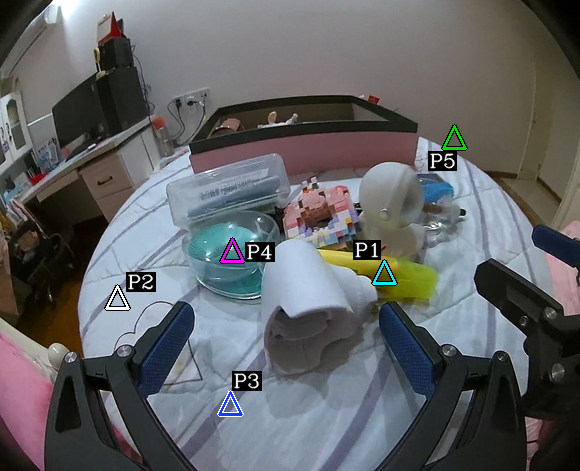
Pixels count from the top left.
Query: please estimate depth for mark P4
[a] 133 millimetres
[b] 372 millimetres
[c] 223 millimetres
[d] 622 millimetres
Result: [a] 133 millimetres
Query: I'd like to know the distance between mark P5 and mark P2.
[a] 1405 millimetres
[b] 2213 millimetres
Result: [b] 2213 millimetres
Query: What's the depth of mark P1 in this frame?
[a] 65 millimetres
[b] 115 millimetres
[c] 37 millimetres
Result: [b] 115 millimetres
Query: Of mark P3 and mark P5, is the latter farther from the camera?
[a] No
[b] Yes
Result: [b] Yes
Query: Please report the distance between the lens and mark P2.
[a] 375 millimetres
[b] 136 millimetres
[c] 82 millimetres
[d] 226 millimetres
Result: [b] 136 millimetres
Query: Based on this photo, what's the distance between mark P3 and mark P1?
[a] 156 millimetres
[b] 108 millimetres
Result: [b] 108 millimetres
